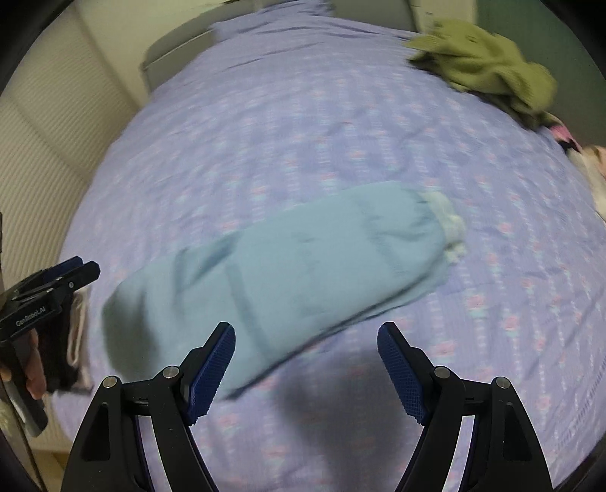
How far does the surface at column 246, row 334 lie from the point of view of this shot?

About 21.7 cm.

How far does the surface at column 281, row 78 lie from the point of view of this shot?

About 49.5 cm.

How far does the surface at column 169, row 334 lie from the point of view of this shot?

About 22.7 cm.

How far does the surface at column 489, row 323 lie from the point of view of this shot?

About 19.6 cm.

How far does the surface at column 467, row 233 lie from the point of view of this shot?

About 24.2 cm.

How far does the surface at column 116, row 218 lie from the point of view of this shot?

About 42.1 cm.

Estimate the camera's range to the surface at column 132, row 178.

I'd say 47.5 cm.

